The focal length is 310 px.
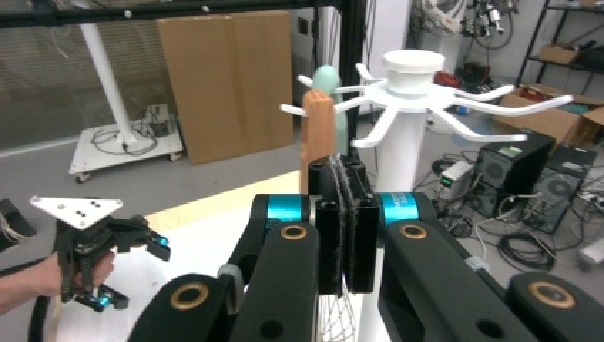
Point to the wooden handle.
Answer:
(318, 131)

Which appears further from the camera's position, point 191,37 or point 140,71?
point 140,71

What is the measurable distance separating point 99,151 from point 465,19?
2.94 m

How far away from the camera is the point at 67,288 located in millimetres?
370

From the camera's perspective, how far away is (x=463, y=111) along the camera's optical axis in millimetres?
2696

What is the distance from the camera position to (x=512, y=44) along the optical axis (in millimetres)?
2745

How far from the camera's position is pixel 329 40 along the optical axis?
1.73 m

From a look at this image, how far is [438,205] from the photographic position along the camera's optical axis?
5.467 feet

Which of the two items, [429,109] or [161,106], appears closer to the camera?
[429,109]

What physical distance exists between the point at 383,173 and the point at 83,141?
8.510ft

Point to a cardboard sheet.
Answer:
[221, 79]

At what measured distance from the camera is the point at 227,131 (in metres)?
2.04

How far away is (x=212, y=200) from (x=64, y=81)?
83.55 inches

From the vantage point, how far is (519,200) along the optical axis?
1.49m

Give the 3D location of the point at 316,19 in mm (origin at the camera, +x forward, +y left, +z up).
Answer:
(1314, -62, 643)

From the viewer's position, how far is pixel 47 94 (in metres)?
2.15

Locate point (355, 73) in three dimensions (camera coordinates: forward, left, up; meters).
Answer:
(1.395, -0.239, 0.437)

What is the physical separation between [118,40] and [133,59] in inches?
5.53

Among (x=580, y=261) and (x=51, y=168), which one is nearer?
(x=580, y=261)
